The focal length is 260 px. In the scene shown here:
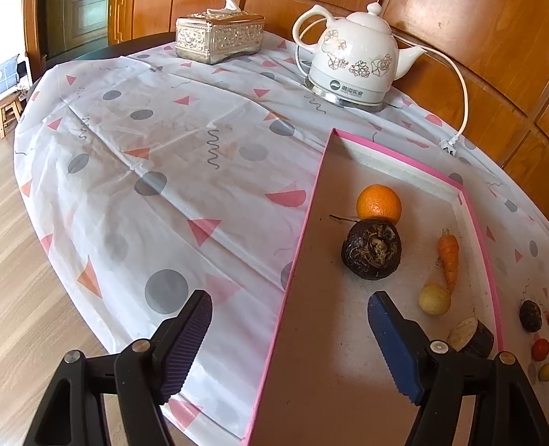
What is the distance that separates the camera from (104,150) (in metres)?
0.219

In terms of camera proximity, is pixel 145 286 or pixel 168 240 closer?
pixel 145 286

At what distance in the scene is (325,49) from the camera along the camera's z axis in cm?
34.2

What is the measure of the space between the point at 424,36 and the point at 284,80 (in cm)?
30.0

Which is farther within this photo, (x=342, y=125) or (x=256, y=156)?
(x=342, y=125)

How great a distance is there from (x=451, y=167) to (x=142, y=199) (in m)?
0.385

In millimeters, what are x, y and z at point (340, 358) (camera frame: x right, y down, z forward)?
(40, 85, 141)

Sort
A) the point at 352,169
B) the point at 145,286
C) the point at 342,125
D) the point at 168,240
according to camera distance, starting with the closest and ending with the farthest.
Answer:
the point at 145,286 < the point at 168,240 < the point at 352,169 < the point at 342,125

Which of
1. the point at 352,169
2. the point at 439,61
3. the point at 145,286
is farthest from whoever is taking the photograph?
the point at 439,61

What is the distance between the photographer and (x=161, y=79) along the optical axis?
347mm

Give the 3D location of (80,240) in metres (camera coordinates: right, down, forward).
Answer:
(-0.160, 0.014, 0.168)

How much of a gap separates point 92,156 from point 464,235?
1.334 feet

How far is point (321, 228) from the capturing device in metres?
0.204

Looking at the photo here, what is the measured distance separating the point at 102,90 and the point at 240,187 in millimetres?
318

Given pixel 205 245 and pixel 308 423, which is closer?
pixel 308 423

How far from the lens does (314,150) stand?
0.278 meters

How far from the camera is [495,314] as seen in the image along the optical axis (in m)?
0.149

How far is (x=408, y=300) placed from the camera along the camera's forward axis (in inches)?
6.91

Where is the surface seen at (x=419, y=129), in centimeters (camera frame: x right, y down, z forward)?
(26.5, -17.4, 40.0)

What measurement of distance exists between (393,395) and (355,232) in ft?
0.387

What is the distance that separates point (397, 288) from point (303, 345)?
3.55 inches

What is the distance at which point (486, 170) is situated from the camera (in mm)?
371

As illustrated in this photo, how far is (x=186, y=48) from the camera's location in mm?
410
